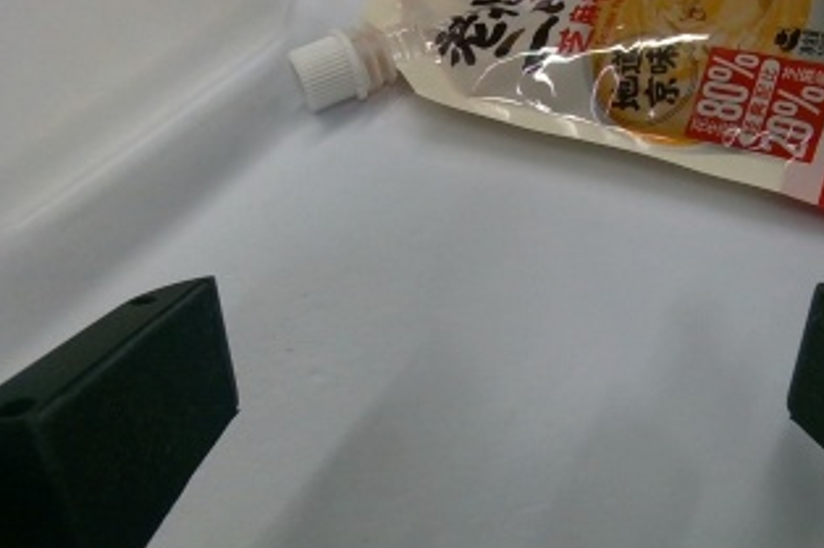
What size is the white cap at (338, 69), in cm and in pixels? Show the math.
Physical span ≈ 1.8 cm
Edge pixels: (303, 84), (361, 60)
Span in the image = √((361 − 303)² + (84 − 60)²) = 63 px
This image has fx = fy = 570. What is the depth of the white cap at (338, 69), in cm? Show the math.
Depth = focal length × physical span ÷ span in the image = 570 × 1.8 ÷ 63 = 16.3 cm
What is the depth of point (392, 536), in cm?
11.3
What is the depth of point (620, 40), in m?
0.147
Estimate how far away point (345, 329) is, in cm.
13.6
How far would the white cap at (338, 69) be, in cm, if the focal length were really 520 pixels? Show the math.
Depth = focal length × physical span ÷ span in the image = 520 × 1.8 ÷ 63 = 14.9 cm
